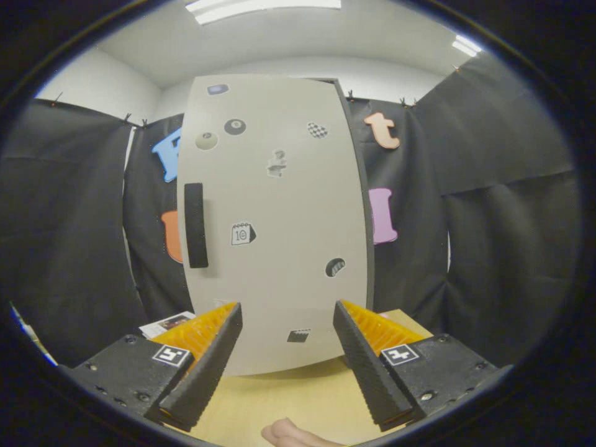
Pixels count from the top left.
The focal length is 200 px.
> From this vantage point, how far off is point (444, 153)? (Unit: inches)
~31.9 inches.
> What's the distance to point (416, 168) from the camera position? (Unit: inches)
~36.4 inches.
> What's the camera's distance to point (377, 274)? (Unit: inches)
~35.8 inches.
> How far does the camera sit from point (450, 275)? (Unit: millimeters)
~838 millimeters.
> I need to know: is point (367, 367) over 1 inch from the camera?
Yes.
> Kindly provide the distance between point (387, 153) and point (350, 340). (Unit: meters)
~1.066 meters.
